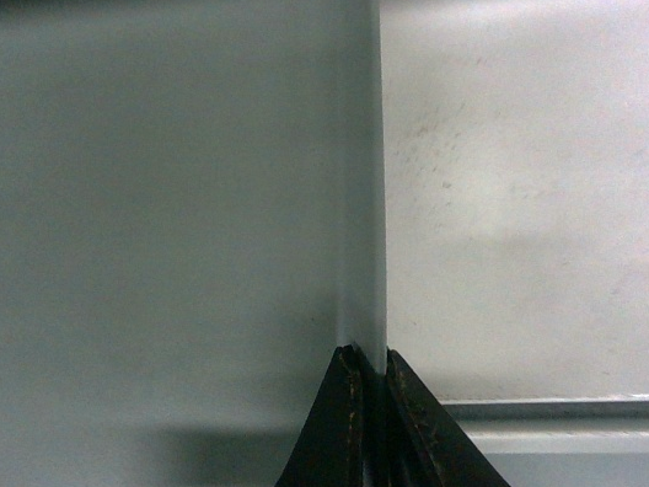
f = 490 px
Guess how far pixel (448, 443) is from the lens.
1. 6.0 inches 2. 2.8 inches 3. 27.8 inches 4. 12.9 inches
2. 2.8 inches
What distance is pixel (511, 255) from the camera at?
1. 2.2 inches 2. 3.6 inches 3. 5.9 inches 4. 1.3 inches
3. 5.9 inches
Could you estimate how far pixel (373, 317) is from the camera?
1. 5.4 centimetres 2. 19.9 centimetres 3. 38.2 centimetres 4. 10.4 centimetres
4. 10.4 centimetres
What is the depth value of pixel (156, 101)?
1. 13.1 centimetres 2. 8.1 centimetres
1. 13.1 centimetres
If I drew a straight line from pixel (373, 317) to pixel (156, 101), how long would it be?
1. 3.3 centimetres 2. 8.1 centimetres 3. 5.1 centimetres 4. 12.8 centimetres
2. 8.1 centimetres
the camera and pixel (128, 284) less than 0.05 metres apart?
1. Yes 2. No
2. No
